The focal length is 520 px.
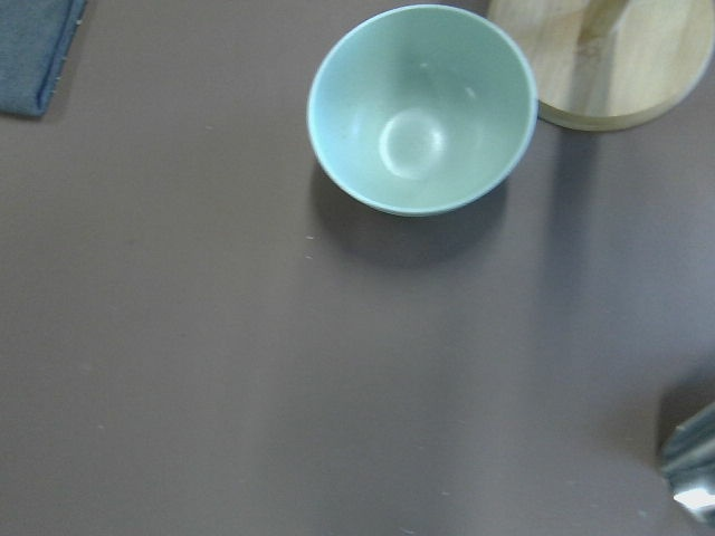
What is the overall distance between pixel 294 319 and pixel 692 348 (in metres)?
0.251

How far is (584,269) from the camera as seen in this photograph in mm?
333

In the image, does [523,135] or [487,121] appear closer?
[523,135]

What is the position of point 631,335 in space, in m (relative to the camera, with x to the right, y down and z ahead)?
(0.170, 0.043, 0.322)

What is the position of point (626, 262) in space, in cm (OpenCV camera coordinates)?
(17.1, -0.2, 33.0)

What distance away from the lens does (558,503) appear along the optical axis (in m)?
0.309

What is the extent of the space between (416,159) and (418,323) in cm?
11.2

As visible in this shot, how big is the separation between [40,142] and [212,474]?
0.936ft

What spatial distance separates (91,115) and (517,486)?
1.324 ft

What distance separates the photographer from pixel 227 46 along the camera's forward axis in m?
0.396

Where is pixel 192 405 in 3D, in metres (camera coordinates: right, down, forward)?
(-0.112, 0.094, 0.348)

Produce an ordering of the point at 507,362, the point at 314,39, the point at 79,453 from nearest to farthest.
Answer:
the point at 507,362, the point at 79,453, the point at 314,39

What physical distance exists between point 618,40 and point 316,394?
12.30 inches

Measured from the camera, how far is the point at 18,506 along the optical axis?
349 mm

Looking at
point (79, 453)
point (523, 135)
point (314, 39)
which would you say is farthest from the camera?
point (314, 39)

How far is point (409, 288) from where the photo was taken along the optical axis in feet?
1.129

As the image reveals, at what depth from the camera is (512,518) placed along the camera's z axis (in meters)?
0.311

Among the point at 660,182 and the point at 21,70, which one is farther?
the point at 21,70

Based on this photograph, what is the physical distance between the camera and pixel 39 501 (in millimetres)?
348

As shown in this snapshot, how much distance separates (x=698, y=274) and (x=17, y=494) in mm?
472

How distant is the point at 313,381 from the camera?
0.341m

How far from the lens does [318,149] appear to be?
0.311m
